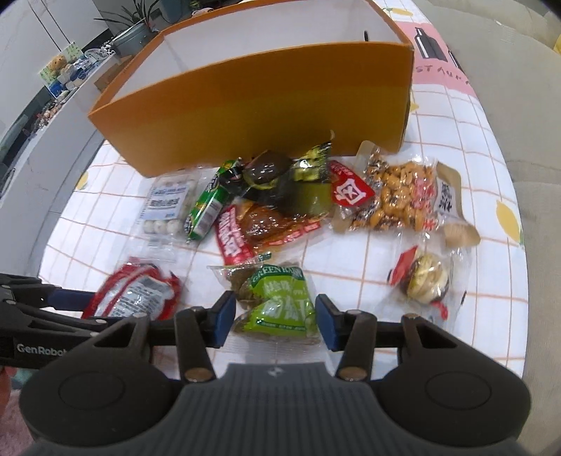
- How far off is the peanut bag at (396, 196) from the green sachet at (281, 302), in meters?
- 0.121 m
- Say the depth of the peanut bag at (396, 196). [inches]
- 7.2 in
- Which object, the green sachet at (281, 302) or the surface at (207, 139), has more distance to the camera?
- The surface at (207, 139)
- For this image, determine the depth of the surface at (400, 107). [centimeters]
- 17.3 cm
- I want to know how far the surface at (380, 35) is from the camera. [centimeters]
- 19.5 cm
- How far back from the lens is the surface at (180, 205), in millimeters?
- 212 mm
